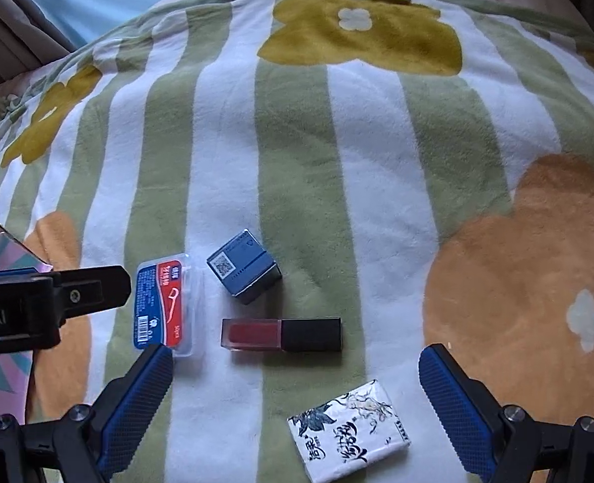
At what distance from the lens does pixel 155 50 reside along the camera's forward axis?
39.3 cm

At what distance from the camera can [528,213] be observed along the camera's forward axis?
191 mm

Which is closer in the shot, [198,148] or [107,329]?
[107,329]

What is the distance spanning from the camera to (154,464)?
16.3 centimetres

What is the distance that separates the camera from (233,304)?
221mm

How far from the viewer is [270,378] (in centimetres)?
19.1

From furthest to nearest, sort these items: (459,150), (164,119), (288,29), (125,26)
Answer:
(125,26) > (288,29) > (164,119) > (459,150)

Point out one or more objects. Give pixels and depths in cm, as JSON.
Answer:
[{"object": "striped blanket", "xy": [394, 169], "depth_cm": 22.6}, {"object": "tissue pack", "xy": [349, 431], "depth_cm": 14.6}]

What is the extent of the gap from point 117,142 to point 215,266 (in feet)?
0.775

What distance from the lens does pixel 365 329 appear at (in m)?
0.197

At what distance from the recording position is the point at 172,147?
0.284m

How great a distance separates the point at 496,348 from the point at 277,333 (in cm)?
15.1

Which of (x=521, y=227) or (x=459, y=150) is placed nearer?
(x=521, y=227)

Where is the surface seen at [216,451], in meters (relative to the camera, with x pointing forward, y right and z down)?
(0.167, -0.055, 0.141)

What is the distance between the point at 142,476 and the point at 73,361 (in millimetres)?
122

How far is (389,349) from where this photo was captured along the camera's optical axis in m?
0.188

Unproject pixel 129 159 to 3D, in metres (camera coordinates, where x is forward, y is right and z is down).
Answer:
(0.297, -0.186, -0.094)

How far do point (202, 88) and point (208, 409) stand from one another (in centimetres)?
29.7
